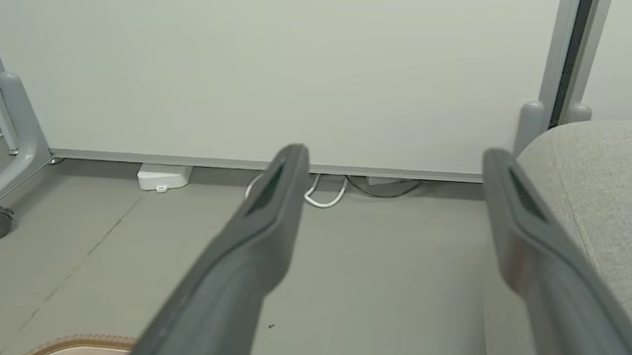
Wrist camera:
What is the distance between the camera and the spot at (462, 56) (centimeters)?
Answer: 66.6 centimeters
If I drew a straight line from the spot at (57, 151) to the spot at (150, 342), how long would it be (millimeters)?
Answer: 1027 millimeters
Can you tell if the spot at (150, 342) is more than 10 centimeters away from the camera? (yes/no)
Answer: no
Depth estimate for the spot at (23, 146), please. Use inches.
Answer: 37.1 inches
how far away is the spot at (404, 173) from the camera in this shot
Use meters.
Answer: 0.828 meters
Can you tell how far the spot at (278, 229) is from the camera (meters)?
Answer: 0.087 meters
